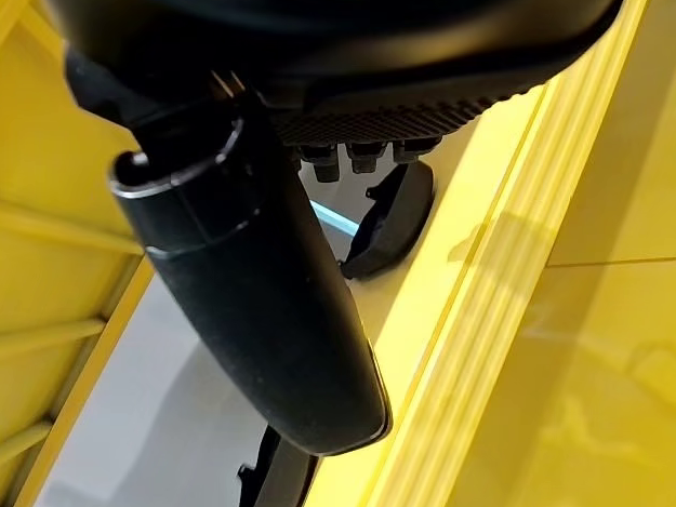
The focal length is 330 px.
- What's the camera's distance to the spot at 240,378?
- About 2.6 in
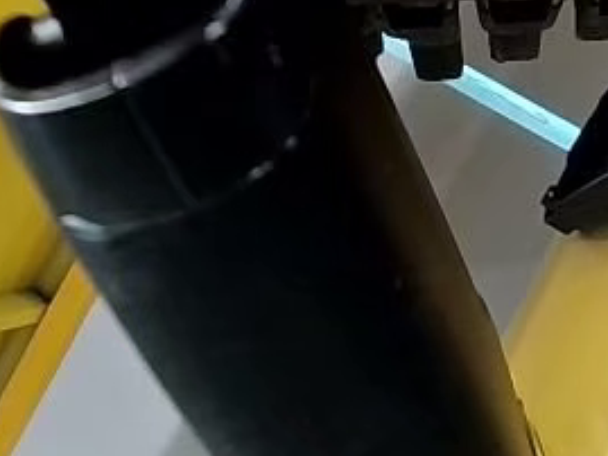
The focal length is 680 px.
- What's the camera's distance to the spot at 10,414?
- About 26.9 in
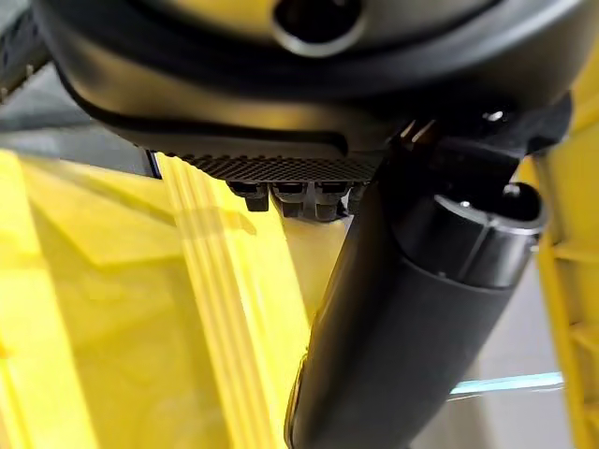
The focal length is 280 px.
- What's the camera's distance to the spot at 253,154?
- About 2.6 in
